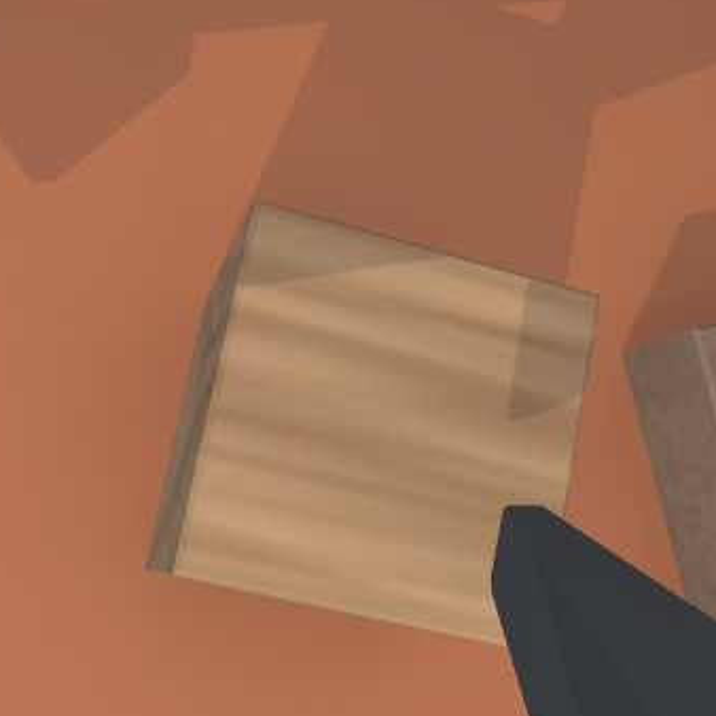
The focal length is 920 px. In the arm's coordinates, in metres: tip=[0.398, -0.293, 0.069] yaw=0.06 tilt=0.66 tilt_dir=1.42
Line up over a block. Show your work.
Block: at (369, 422)
Going straight down, the gripper lands at: (115, 549)
Gap right in the picture ≈ 0.031 m
Gap up in the picture ≈ 0.017 m
Picture right, in the arm's axes = (cos(yaw), sin(yaw)) = (cos(0.06), sin(0.06)) = (0.998, 0.060)
Picture up, in the arm's axes = (-sin(yaw), cos(yaw)) = (-0.060, 0.998)
Move = gap right × picture right + gap up × picture up = 0.031 × (0.998, 0.060) + 0.017 × (-0.060, 0.998) = (0.030, 0.019) m
Goal = tip + move = (0.398, -0.293) + (0.030, 0.019) = (0.428, -0.274) m
Distance to move = √(0.030² + 0.019²) = 0.036 m
Lined up already (within 0.02 m)? 0.036 ≥ 0.02, so no
